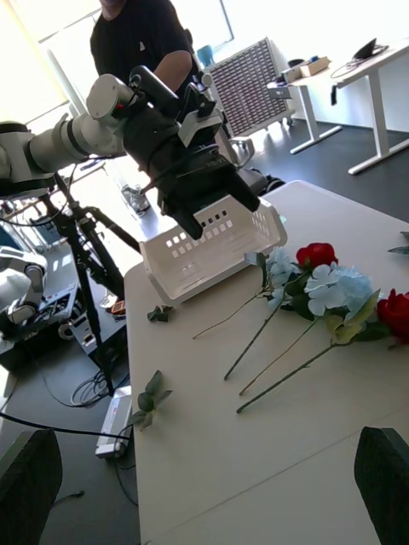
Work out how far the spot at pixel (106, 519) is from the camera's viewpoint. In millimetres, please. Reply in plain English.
The spot at pixel (106, 519) sits 1336 mm from the camera.
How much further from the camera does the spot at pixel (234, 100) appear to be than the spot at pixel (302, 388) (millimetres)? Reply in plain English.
The depth gap between the spot at pixel (302, 388) and the farther spot at pixel (234, 100) is 3797 mm.
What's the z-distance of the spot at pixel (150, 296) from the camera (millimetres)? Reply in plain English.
The picture puts the spot at pixel (150, 296) at a depth of 1004 mm.
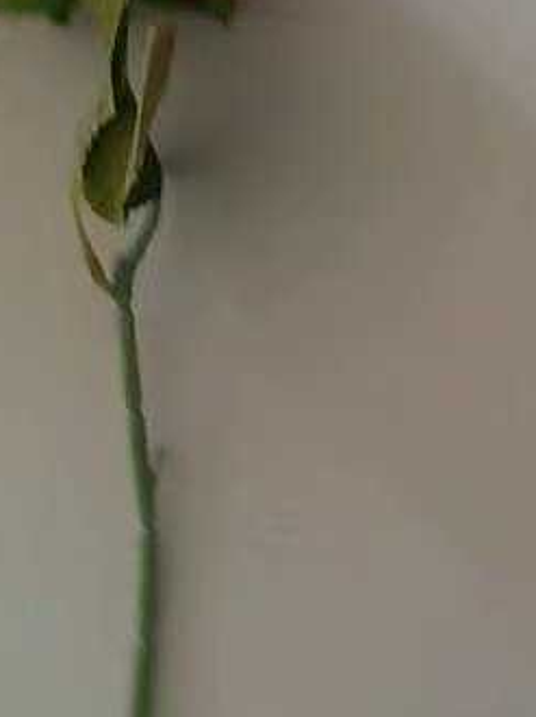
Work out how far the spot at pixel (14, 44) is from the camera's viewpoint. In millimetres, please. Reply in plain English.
The spot at pixel (14, 44) sits 267 mm from the camera.
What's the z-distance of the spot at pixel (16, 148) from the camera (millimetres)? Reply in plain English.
The picture puts the spot at pixel (16, 148) at a depth of 266 mm.
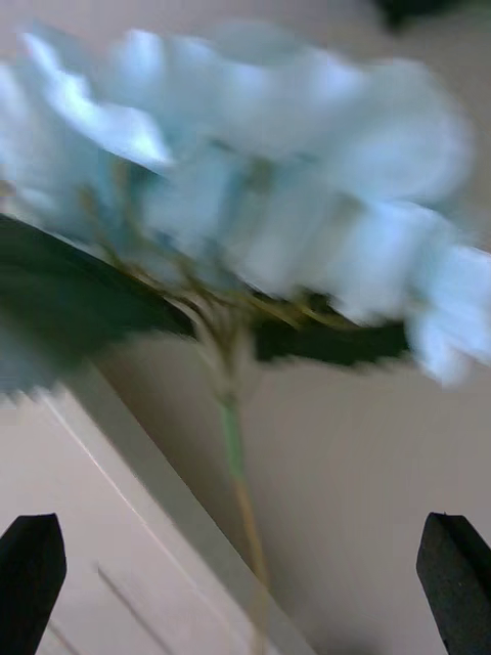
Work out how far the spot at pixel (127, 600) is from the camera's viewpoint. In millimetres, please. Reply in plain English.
The spot at pixel (127, 600) sits 214 mm from the camera.
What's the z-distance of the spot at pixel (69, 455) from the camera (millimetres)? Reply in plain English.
The picture puts the spot at pixel (69, 455) at a depth of 199 mm.
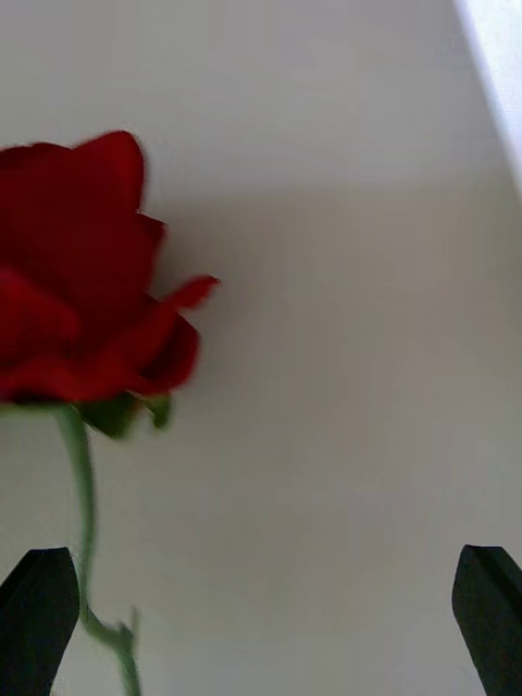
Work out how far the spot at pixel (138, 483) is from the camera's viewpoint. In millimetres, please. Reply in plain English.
The spot at pixel (138, 483) sits 156 mm from the camera.
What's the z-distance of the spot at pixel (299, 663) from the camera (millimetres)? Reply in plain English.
The picture puts the spot at pixel (299, 663) at a depth of 163 mm.
